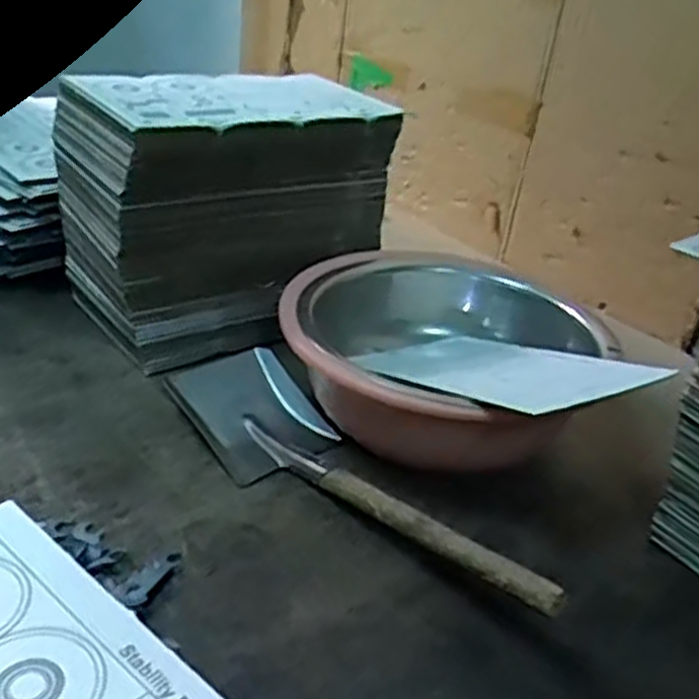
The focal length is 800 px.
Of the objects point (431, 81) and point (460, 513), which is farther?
point (431, 81)

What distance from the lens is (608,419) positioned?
866 millimetres

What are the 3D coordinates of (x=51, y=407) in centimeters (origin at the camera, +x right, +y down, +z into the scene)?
(-33.8, 6.6, 90.4)

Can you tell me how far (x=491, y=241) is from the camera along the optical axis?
145.9 centimetres

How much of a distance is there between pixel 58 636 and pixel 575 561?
52.9cm

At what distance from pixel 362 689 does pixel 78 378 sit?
531mm

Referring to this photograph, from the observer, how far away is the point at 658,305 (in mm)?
1257

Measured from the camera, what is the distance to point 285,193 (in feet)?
3.465

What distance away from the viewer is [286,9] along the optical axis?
1738 millimetres

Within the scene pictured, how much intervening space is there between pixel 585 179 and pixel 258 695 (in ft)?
3.167

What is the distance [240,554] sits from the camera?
72.7 centimetres

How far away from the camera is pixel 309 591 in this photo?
2.291ft

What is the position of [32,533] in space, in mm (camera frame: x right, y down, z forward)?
(-197, 115, 496)

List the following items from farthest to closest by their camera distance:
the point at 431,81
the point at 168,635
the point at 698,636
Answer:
the point at 431,81, the point at 698,636, the point at 168,635

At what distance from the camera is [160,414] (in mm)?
896

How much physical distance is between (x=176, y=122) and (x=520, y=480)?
54.3cm

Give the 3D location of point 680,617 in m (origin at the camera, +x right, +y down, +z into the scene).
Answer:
(0.310, 0.251, 0.749)

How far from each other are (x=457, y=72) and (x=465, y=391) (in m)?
0.838

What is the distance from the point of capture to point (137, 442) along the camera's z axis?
85.7cm

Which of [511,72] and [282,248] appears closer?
[282,248]

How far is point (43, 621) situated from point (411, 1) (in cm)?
131.8

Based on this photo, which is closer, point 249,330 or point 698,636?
point 698,636

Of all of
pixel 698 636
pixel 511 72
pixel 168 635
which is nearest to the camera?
pixel 168 635
